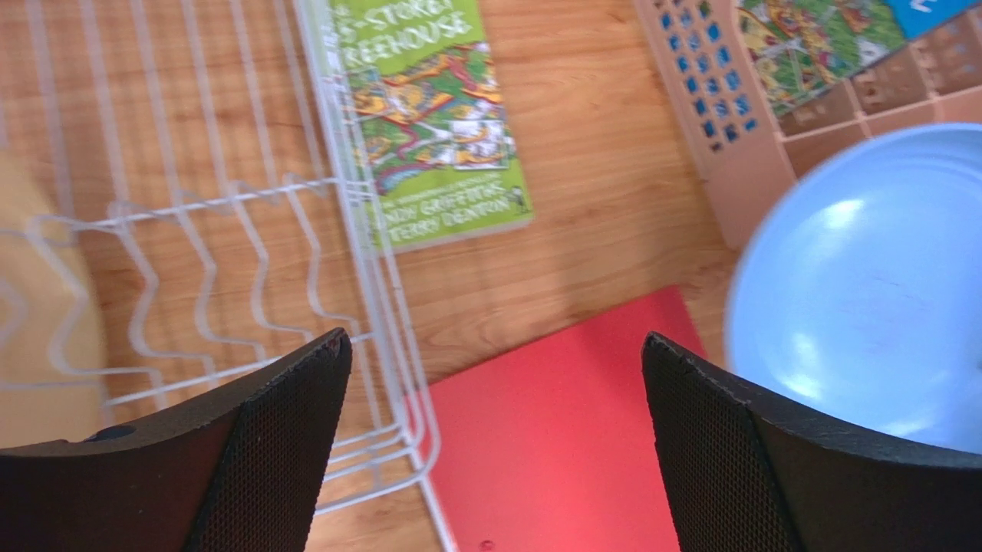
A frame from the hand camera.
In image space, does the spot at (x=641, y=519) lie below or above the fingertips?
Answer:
below
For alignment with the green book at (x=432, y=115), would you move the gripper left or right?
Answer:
left
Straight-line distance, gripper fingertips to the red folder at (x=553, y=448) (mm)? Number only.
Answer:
238
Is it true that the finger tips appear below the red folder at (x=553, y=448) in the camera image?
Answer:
no
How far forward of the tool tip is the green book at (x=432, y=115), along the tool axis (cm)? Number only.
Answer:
24.5
